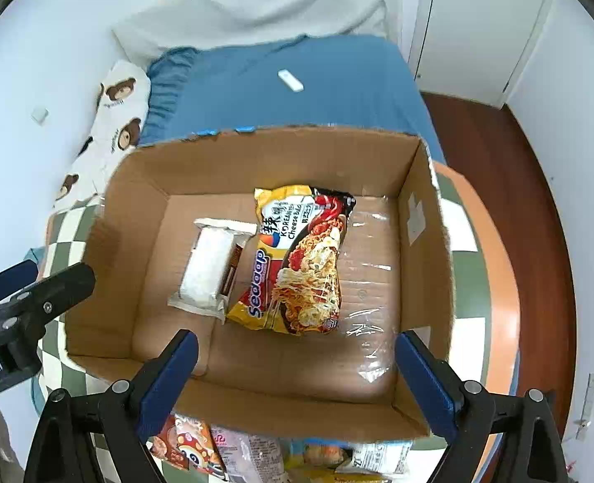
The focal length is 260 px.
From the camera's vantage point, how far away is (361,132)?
238mm

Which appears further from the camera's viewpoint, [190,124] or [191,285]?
[190,124]

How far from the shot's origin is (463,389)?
0.199 ft

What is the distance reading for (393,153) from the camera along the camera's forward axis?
0.832 feet

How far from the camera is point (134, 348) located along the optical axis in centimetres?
27.0

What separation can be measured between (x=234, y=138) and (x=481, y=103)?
7.137 feet

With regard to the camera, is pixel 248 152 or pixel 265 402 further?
pixel 248 152

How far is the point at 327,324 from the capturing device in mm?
235

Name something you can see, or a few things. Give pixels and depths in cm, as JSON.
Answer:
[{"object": "white wrapped snack", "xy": [210, 265], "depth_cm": 27.6}, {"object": "yellow noodle packet", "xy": [297, 261], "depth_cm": 25.4}]

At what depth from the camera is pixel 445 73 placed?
1319 millimetres

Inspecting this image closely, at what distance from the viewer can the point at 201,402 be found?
0.594 feet

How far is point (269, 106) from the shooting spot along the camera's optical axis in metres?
0.916

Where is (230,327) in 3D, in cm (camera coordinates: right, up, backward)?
(-7.6, -9.7, -27.2)

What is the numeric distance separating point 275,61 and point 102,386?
1344mm

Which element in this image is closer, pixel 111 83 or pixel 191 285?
pixel 191 285

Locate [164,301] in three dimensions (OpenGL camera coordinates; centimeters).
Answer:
(-17.0, -7.4, -29.3)

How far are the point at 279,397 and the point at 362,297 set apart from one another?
0.461 ft

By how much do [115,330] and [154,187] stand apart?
200 millimetres
